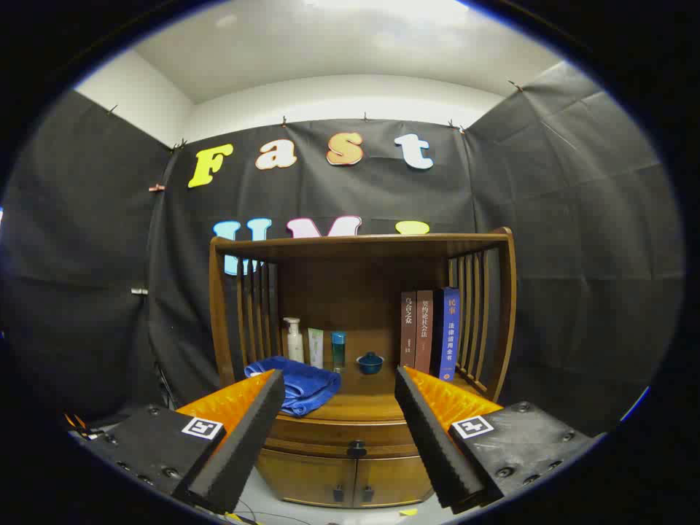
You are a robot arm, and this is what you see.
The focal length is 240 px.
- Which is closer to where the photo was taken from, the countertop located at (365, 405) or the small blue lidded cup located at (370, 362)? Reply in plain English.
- Weighing the countertop located at (365, 405) against the small blue lidded cup located at (370, 362) for camera distance, the nearer is the countertop.
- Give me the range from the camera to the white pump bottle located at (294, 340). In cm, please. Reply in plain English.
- The white pump bottle located at (294, 340) lies at roughly 61.6 centimeters from the camera.
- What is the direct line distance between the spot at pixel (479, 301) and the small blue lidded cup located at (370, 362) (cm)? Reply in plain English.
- Measured point to point, the spot at pixel (479, 301) and the small blue lidded cup located at (370, 362) are 32.9 centimeters apart.
